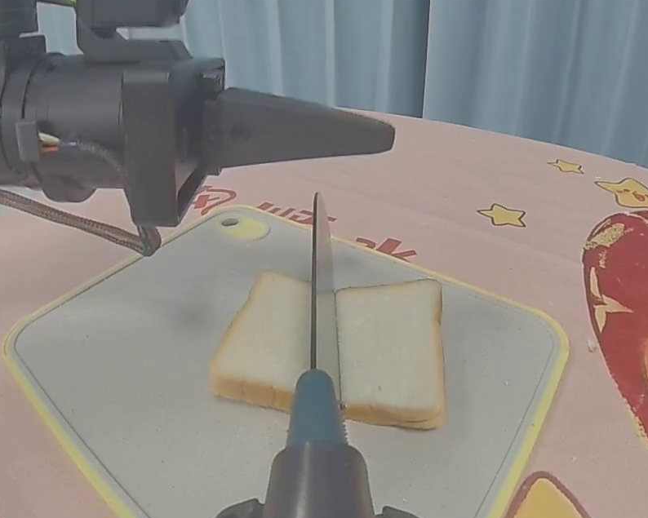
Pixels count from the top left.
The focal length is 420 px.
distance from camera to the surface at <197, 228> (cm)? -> 30.3
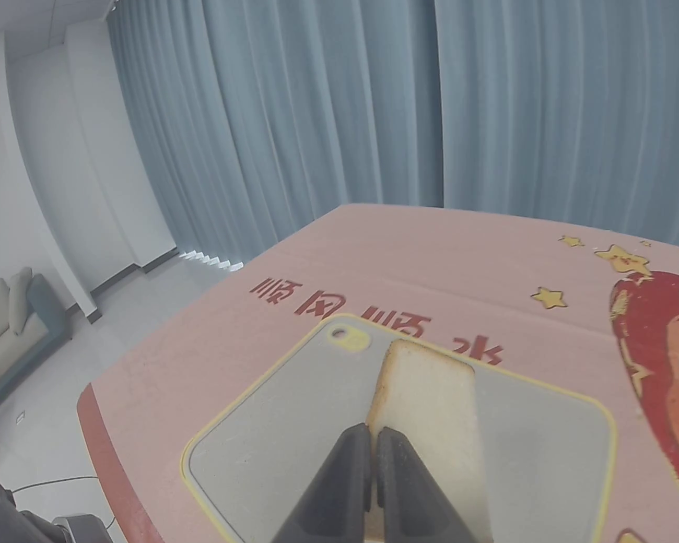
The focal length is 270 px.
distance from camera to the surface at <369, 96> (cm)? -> 89.7
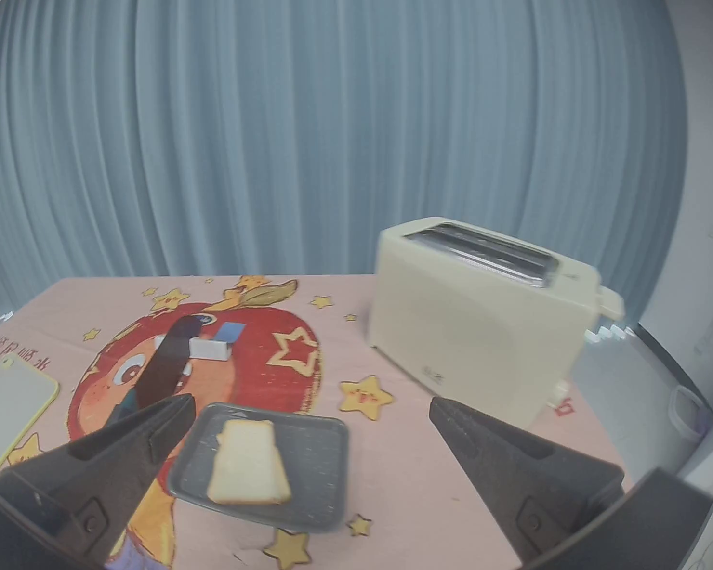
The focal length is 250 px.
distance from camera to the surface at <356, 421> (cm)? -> 24.3
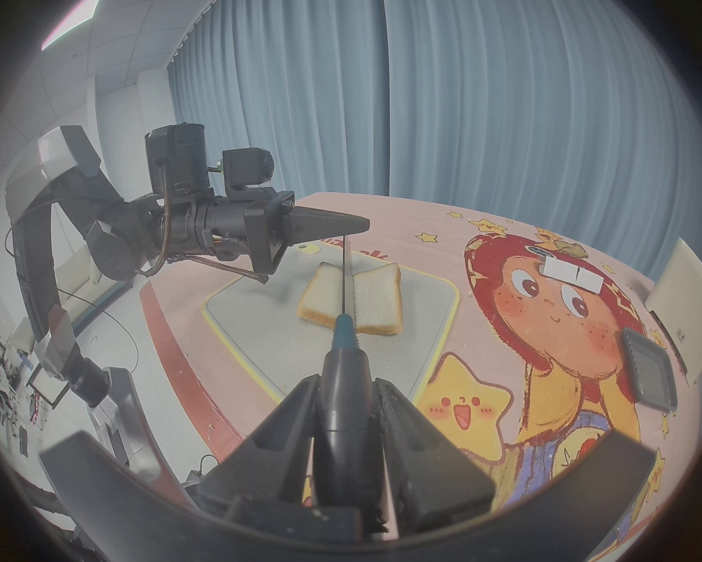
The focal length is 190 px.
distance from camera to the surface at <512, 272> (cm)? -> 21.8
